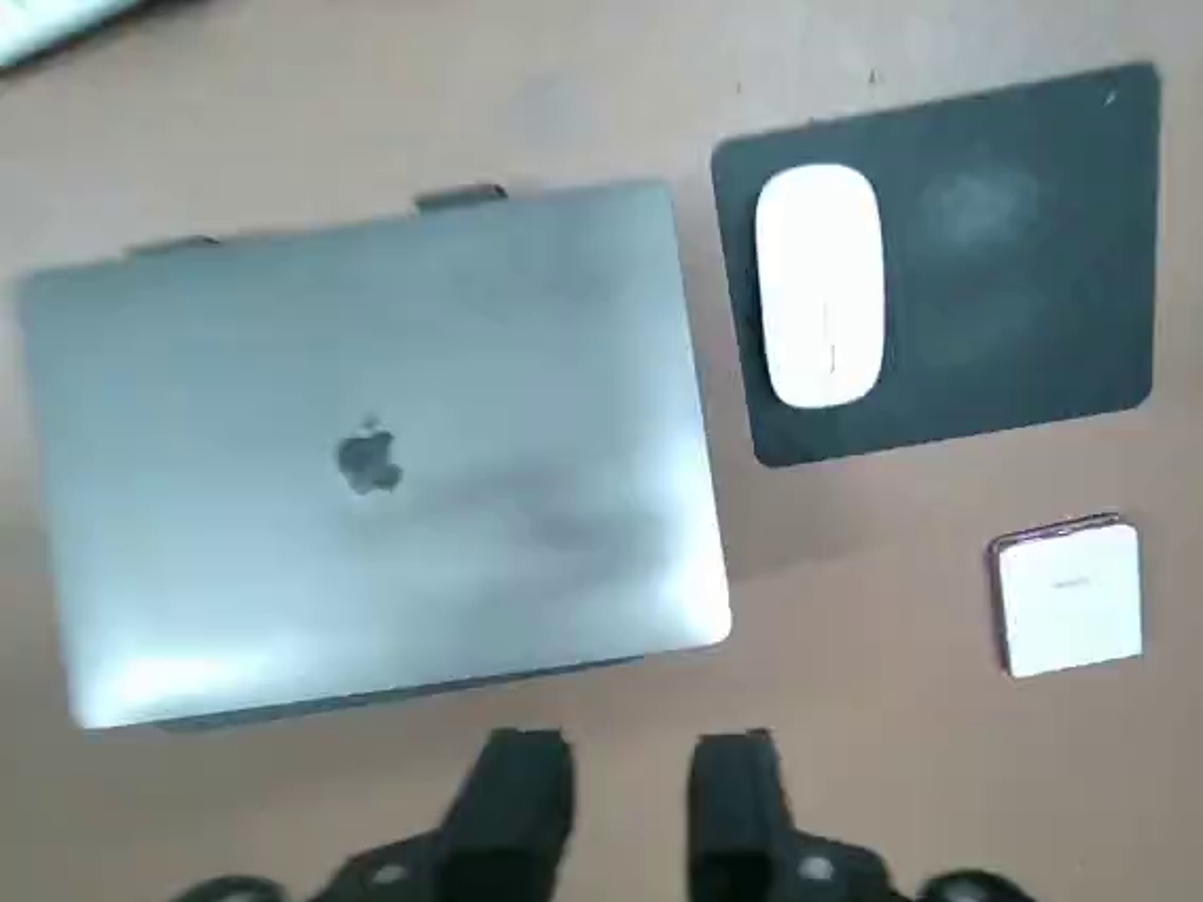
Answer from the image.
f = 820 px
If a laser dot intended for the silver laptop fell on the phone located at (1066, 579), would the dot be off to the left or right of where it should be?
[A] left
[B] right
B

In the camera's image, would moving the silver laptop straight to the right head it toward the phone?
[A] yes
[B] no
A

For a grab at the centre of this view, which way should the robot correct to get the white mouse, right or left?
[A] left
[B] right
B

Which one would leave less free room on a small plate if set down on it, the phone or the silver laptop?
[A] the phone
[B] the silver laptop
B

If y coordinates were measured upward from the bottom edge of the photo, which of the silver laptop or the white mouse would have the larger y?
[A] the white mouse
[B] the silver laptop
A

Which image half, right or left, should the arm drop a lid in so it shares a side with the white mouse?
[A] left
[B] right
B

